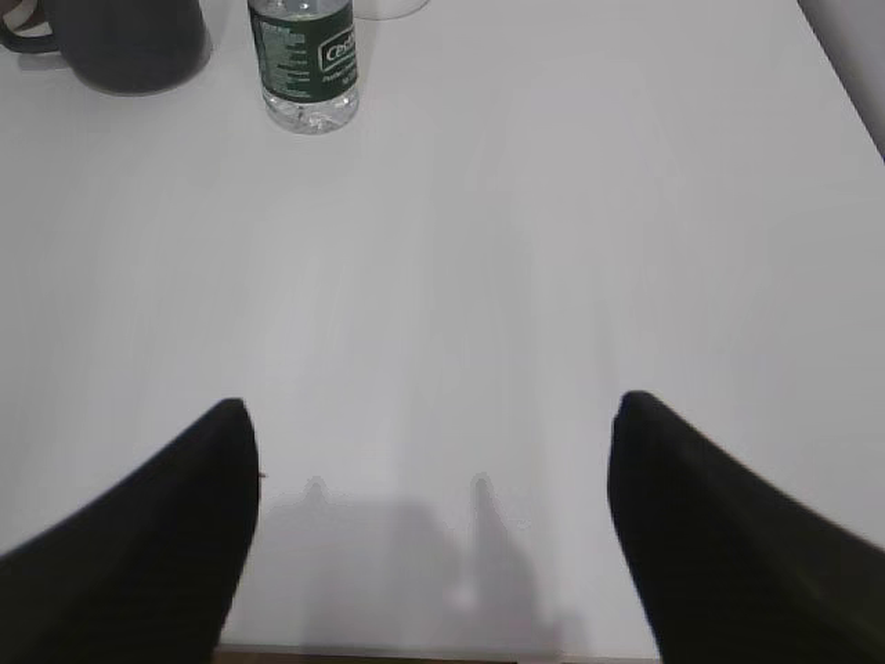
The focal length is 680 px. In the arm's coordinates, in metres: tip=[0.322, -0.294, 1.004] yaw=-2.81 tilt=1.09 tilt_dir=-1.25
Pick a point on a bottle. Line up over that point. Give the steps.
Bottle: at (306, 40)
Going straight down, the gripper lands at: (429, 661)
Error right in the image ~ -0.063 m
Error up in the image ~ 0.280 m
Image right, in the arm's axes = (cos(yaw), sin(yaw)) = (cos(-2.81), sin(-2.81)) = (-0.946, -0.326)
Image up, in the arm's axes = (-sin(yaw), cos(yaw)) = (0.326, -0.946)
Move = error right * image right + error up * image up = -0.063 * (-0.946, -0.326) + 0.280 * (0.326, -0.946) = (0.151, -0.244) m
Goal = tip + move = (0.322, -0.294) + (0.151, -0.244) = (0.473, -0.538) m
Length of the move = sqrt(0.151**2 + (-0.244)**2) = 0.287 m
Lined up already (within 0.02 m)? 0.287 >= 0.02, so no
